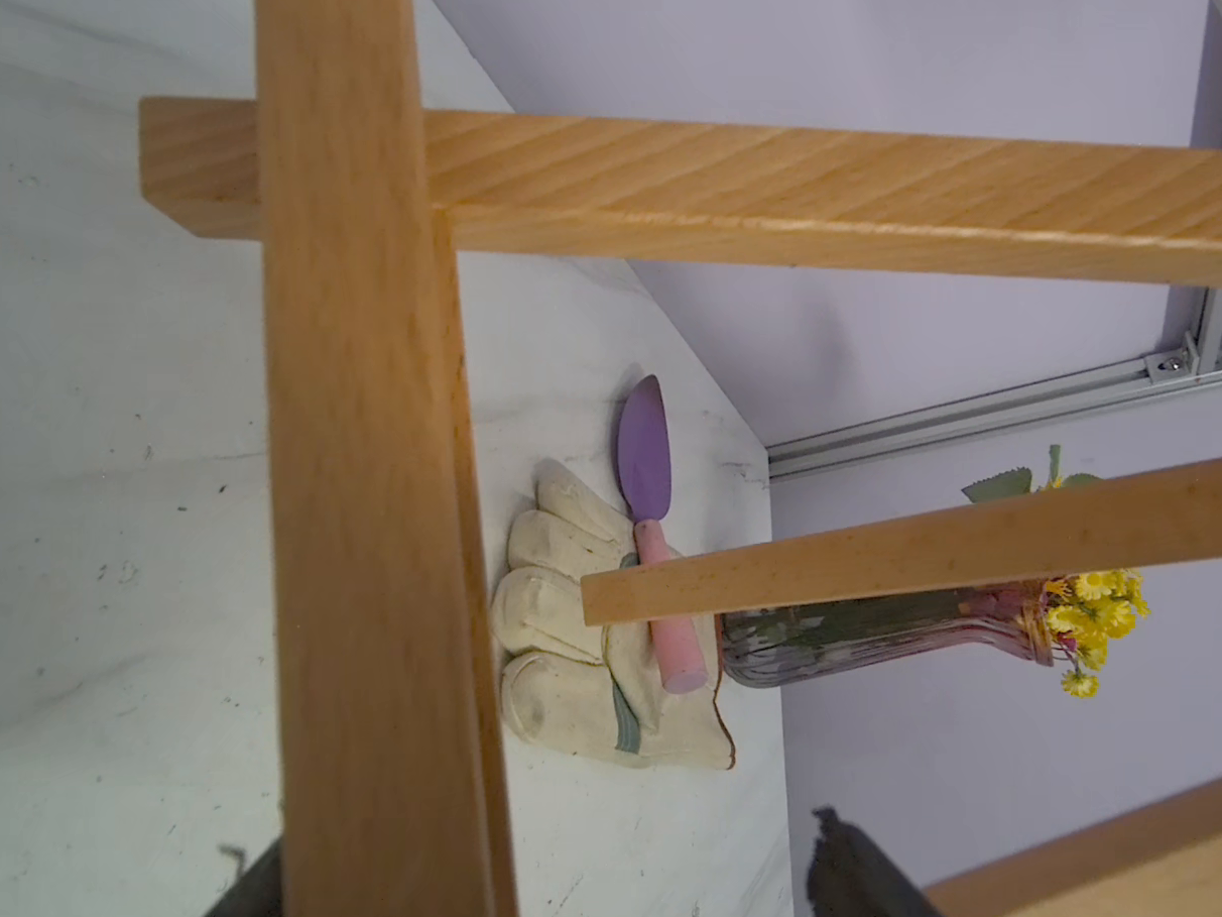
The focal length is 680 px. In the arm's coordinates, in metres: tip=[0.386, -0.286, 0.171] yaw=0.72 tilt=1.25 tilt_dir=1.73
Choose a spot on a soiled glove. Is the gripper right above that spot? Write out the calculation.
Soiled glove: pixel (582, 695)
Going straight down, the gripper lands at: (63, 855)
Gap right in the picture ≈ 0.206 m
Gap up in the picture ≈ 0.063 m
Picture right, in the arm's axes = (cos(yaw), sin(yaw)) = (cos(0.72), sin(0.72)) = (0.752, 0.659)
Picture up, in the arm's axes = (-sin(yaw), cos(yaw)) = (-0.659, 0.752)
Move = gap right · picture right + gap up · picture up = 0.206 · (0.752, 0.659) + 0.063 · (-0.659, 0.752) = (0.113, 0.183) m
Goal = tip + move = (0.386, -0.286) + (0.113, 0.183) = (0.499, -0.103) m
Length of the move = √(0.113² + 0.183²) = 0.215 m
Lined up (within 0.02 m)? 0.215 ≥ 0.02, so no
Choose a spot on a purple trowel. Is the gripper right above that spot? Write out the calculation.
Purple trowel: pixel (642, 451)
Going straight down, the gripper lands at: (63, 855)
Gap right in the picture ≈ 0.284 m
Gap up in the picture ≈ 0.230 m
Picture right, in the arm's axes = (cos(yaw), sin(yaw)) = (cos(0.72), sin(0.72)) = (0.752, 0.659)
Picture up, in the arm's axes = (-sin(yaw), cos(yaw)) = (-0.659, 0.752)
Move = gap right · picture right + gap up · picture up = 0.284 · (0.752, 0.659) + 0.230 · (-0.659, 0.752) = (0.062, 0.360) m
Goal = tip + move = (0.386, -0.286) + (0.062, 0.360) = (0.448, 0.074) m
Length of the move = √(0.062² + 0.360²) = 0.365 m
Lined up (within 0.02 m)? 0.365 ≥ 0.02, so no
